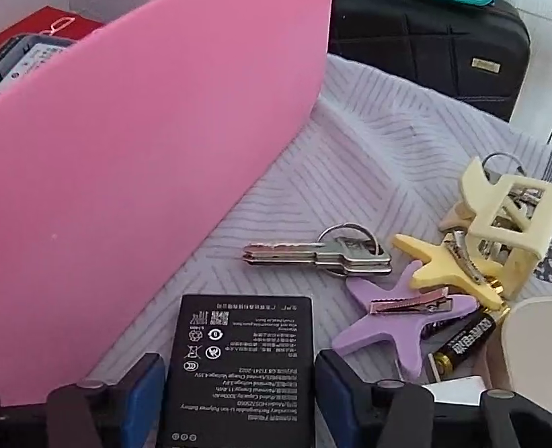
A straight line from the surface at (74, 306) to the surface at (72, 17) would be 23 cm long.
A straight line from the surface at (327, 3) to the surface at (365, 185) would be 9 cm long.
A straight line from the surface at (493, 342) to the surface at (523, 219) would be 6 cm long.
Between the surface at (72, 17) and the surface at (523, 219), the lens is nearest to the surface at (523, 219).
The camera sees the surface at (365, 185) at a depth of 24 cm.
Checking the surface at (79, 439) against the surface at (74, 306), the one with less depth is the surface at (79, 439).
Given the surface at (327, 3) and the surface at (493, 342), the farther one from the lens is the surface at (327, 3).
